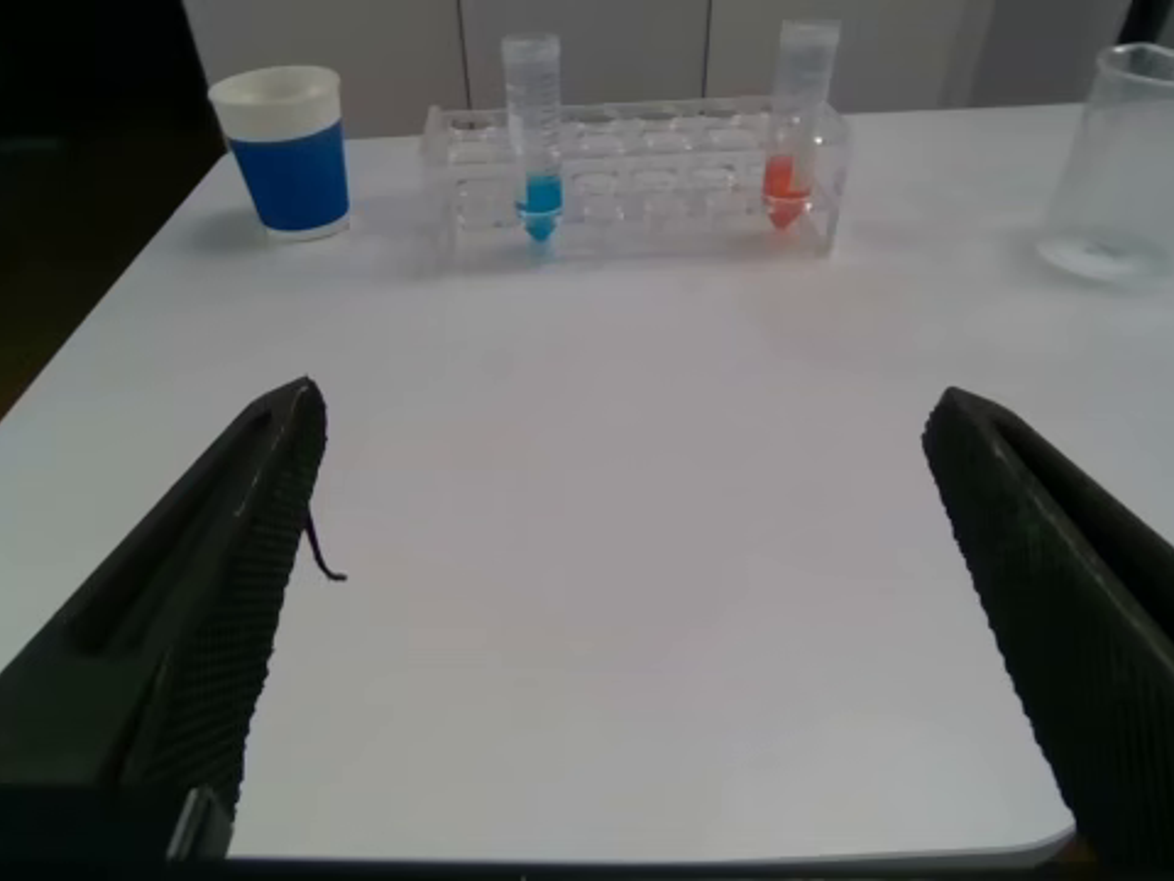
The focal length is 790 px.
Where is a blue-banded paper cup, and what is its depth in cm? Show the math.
Location: (275, 101)
Opposite edges: (272, 69), (285, 238)
Span in pixels = √((285 - 272)² + (238 - 69)²) = 169 px
Physical span ≈ 10.3 cm
Depth = focal length · physical span / span in pixels = 790 · 10.3 / 169 = 48.1 cm
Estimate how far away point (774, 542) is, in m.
0.299
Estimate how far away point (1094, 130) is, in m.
0.410
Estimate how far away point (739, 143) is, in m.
0.442
